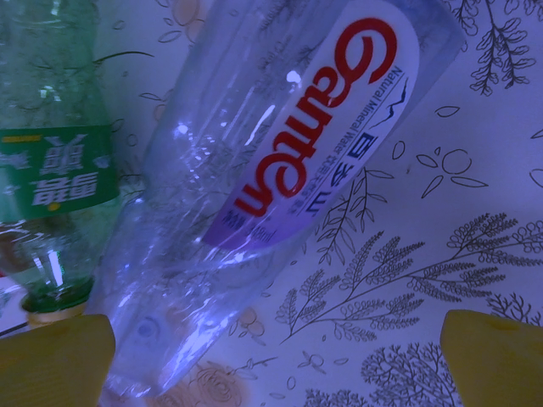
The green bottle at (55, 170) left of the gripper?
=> yes
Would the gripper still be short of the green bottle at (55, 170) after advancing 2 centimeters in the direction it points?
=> yes
